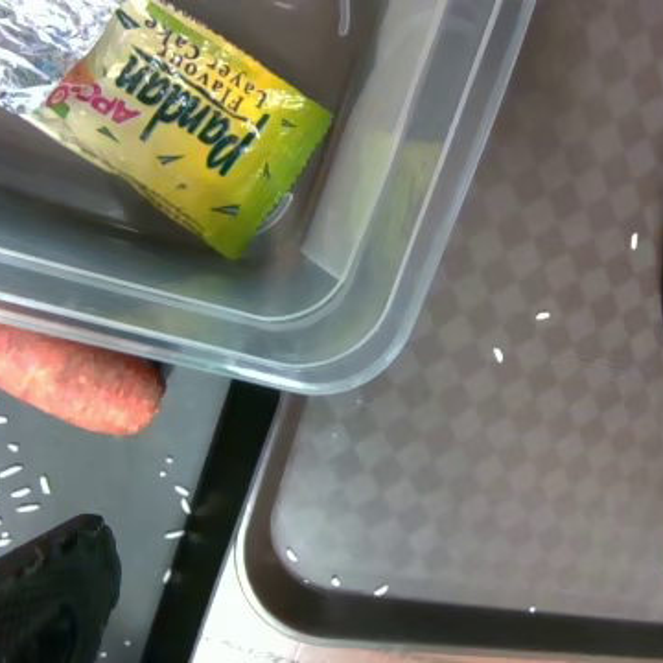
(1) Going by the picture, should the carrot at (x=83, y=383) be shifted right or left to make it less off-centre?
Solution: Right
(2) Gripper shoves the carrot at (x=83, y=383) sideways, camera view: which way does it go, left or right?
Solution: Left
